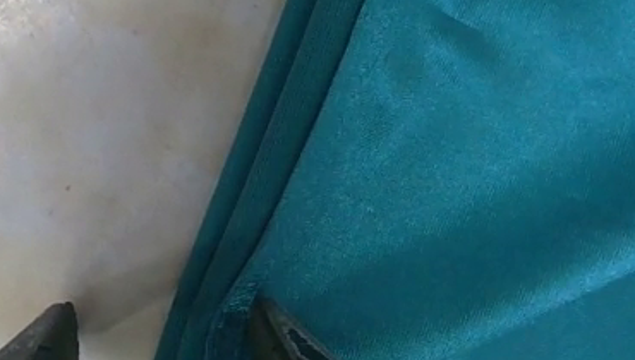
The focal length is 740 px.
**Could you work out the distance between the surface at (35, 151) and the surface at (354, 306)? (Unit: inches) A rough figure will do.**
3 inches

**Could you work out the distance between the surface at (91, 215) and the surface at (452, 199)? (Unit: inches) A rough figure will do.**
3 inches

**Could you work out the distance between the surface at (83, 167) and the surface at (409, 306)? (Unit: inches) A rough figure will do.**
3 inches

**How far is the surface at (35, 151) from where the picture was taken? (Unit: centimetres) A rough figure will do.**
13 centimetres

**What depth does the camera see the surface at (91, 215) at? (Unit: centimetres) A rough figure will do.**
14 centimetres

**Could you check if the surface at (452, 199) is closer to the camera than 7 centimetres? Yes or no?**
No

